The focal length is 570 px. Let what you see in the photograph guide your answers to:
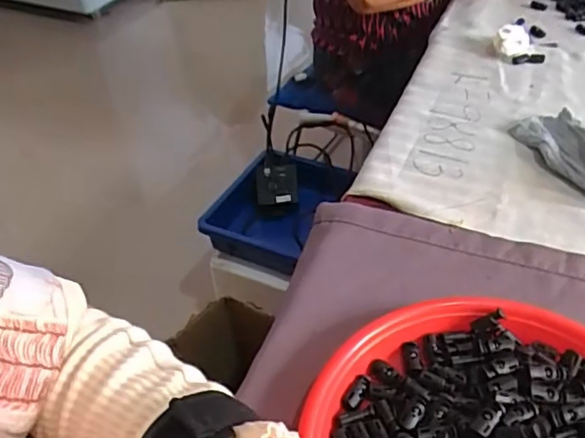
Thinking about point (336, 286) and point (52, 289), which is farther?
point (336, 286)

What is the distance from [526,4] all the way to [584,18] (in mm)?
109

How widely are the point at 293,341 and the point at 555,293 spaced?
231mm

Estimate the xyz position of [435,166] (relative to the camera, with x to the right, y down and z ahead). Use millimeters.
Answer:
(160, -58, 625)

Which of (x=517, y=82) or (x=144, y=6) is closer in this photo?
(x=517, y=82)

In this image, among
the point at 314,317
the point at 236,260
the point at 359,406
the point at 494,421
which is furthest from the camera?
the point at 236,260

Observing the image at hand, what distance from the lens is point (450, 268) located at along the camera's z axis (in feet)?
1.660

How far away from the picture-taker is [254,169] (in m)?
1.074

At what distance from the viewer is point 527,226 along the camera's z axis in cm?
54.2

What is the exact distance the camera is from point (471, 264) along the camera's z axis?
20.02 inches

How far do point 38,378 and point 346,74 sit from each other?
3.110 ft

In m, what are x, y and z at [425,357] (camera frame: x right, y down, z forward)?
(0.103, 0.107, 0.428)

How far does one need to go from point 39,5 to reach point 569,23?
6.216ft

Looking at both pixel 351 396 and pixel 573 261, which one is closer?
pixel 351 396

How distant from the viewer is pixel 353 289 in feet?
1.610

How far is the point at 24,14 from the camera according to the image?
7.010 ft

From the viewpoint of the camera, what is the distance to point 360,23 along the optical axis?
3.387 ft

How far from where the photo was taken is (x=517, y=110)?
69.4 cm

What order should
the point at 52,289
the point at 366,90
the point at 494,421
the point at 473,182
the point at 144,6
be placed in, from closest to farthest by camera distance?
1. the point at 52,289
2. the point at 494,421
3. the point at 473,182
4. the point at 366,90
5. the point at 144,6

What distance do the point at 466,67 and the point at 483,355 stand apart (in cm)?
48.9

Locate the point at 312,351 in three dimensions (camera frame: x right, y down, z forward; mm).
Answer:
(17, 107, 452)

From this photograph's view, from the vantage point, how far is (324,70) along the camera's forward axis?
1.144 meters

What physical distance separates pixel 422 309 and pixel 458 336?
1.38 inches
